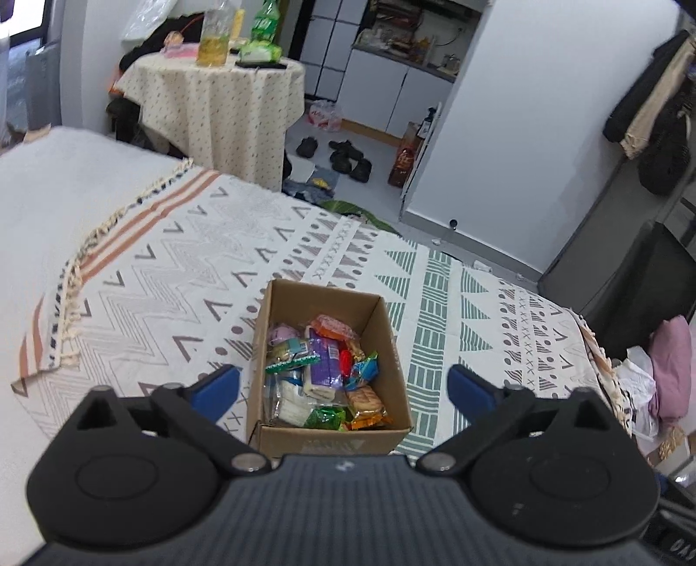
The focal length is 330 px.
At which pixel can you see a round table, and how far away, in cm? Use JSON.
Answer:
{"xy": [218, 100], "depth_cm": 71.2}

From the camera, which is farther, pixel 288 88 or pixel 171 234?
pixel 288 88

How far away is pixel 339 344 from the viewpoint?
44.5cm

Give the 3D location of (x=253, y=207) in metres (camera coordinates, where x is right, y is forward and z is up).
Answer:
(-0.198, 0.678, 0.181)

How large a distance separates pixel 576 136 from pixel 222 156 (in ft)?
5.081

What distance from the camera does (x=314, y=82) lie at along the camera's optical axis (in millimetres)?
2806

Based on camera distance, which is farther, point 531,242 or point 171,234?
point 531,242

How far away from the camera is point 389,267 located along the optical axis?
0.656 metres

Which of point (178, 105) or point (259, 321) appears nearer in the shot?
point (259, 321)

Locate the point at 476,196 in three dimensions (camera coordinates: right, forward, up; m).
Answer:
(0.685, 1.527, 0.482)

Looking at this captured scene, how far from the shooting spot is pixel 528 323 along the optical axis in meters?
0.635

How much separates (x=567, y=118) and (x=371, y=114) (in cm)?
174.2

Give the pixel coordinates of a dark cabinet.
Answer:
(653, 279)

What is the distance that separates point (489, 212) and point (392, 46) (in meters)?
1.802

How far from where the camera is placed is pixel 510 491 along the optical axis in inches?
1.83

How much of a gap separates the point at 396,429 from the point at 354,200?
155.1 cm

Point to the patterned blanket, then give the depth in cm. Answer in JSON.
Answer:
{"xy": [183, 279], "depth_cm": 48.6}

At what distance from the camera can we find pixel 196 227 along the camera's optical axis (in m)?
0.587

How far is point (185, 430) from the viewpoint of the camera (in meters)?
0.068

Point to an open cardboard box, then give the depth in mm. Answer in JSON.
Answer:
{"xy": [383, 348], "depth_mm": 408}

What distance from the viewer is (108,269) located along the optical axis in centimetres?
45.7
